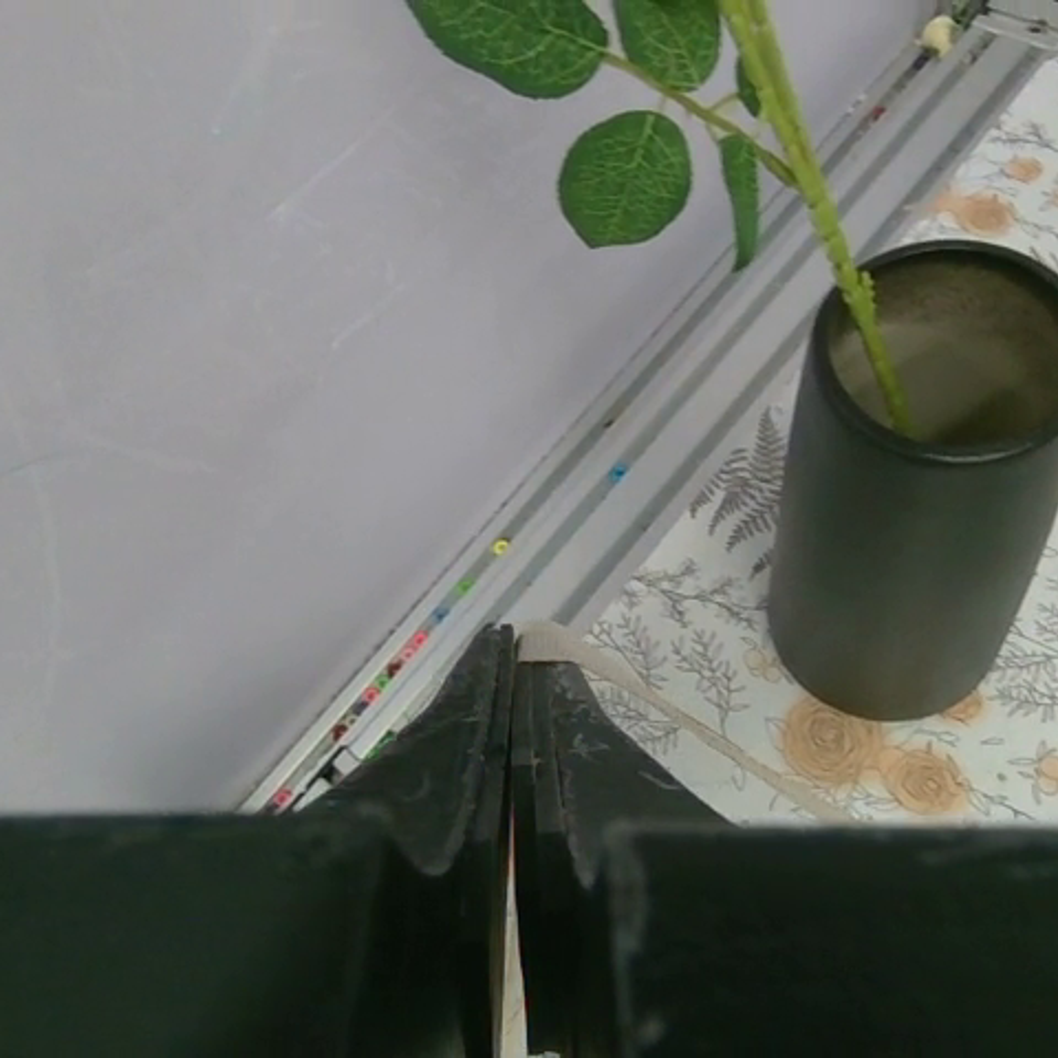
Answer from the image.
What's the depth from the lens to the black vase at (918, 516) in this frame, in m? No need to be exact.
The black vase at (918, 516) sits about 0.26 metres away.
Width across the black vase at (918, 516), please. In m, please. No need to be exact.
Roughly 0.08 metres.
